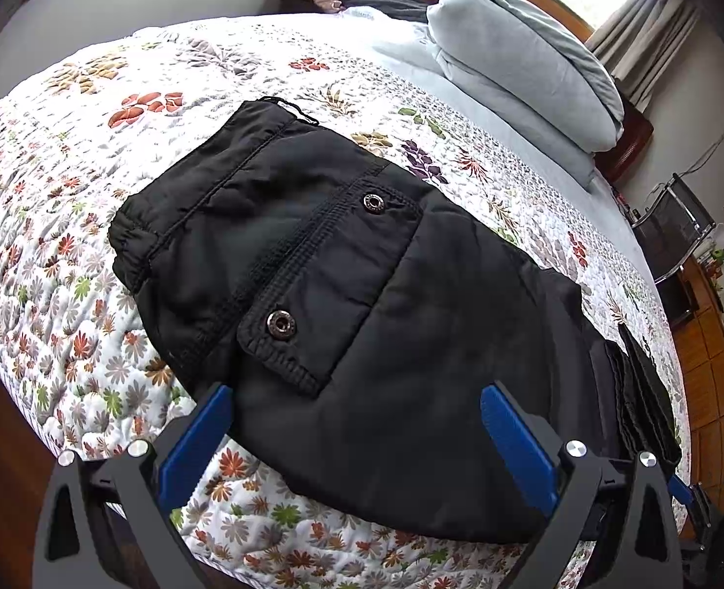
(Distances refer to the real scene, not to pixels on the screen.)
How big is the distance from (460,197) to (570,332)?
21.4 centimetres

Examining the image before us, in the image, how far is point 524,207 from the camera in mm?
459

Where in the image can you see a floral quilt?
[62,256]

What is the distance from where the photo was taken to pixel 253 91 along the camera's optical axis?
0.29 metres

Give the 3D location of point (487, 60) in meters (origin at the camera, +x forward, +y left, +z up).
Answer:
(0.640, -0.375, 0.703)

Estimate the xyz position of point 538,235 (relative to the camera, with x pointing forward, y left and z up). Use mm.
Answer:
(428, -289, 99)

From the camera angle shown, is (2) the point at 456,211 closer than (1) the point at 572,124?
Yes

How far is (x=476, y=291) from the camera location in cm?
17.5

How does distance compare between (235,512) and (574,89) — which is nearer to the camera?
(235,512)

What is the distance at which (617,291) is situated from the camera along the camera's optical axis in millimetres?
479

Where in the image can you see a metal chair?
(675, 226)

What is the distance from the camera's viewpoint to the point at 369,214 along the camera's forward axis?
6.23 inches

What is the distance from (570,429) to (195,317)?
0.794ft

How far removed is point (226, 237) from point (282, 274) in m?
0.03

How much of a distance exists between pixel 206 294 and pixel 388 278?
0.277 ft

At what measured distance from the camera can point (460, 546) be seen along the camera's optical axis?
0.444ft

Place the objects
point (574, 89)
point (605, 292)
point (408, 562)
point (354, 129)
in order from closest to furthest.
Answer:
point (408, 562), point (354, 129), point (605, 292), point (574, 89)

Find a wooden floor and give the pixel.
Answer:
(714, 373)

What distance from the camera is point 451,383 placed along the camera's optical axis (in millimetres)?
142

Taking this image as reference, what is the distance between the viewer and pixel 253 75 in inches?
11.98
